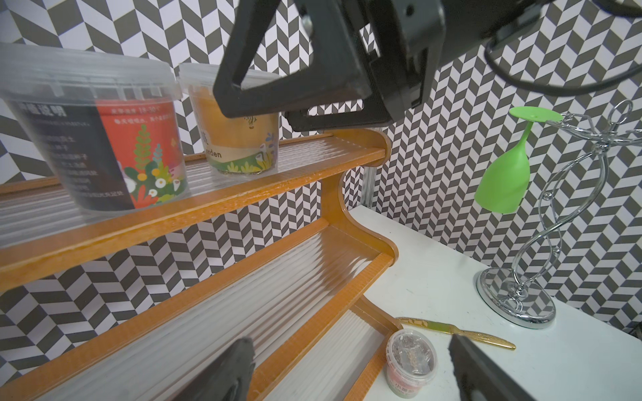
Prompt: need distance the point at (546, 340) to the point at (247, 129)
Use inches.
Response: roughly 23.2 inches

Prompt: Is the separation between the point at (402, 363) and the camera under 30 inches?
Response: yes

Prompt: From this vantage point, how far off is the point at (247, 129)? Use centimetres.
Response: roughly 15.1 centimetres

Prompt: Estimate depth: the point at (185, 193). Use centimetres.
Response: roughly 14.0 centimetres

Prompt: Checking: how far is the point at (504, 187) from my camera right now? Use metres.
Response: roughly 0.402 metres

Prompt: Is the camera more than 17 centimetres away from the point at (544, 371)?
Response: yes

